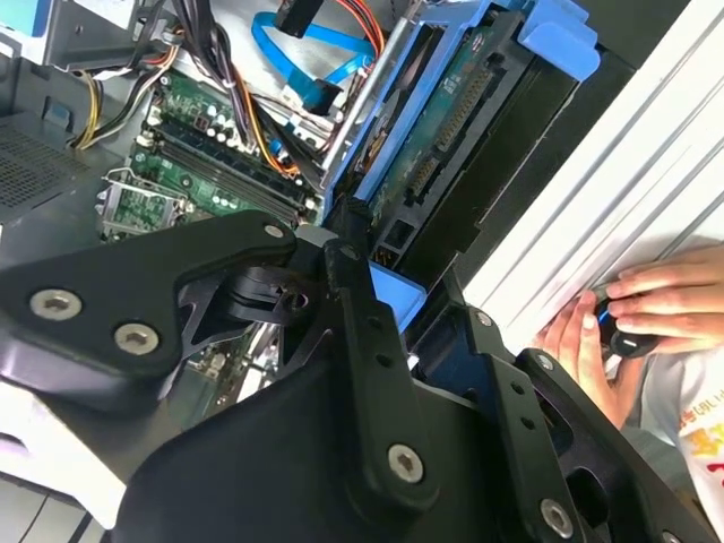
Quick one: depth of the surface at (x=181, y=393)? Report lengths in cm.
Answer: 42.9
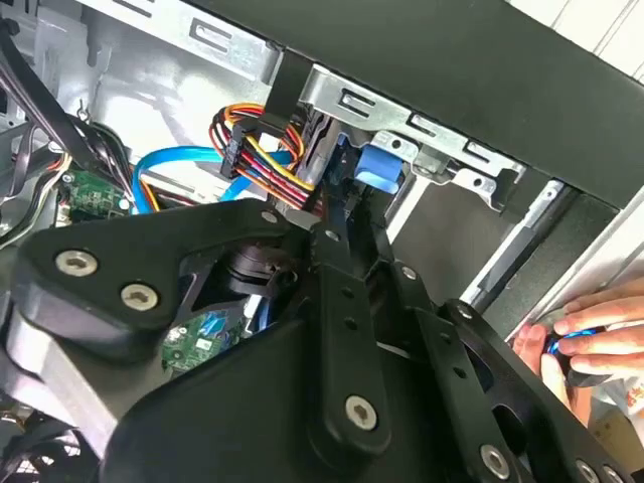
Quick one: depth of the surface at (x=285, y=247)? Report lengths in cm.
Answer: 11.4
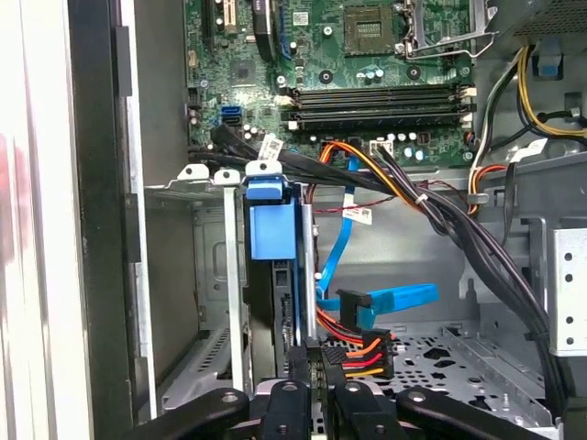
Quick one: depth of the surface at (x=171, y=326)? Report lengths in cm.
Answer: 24.6
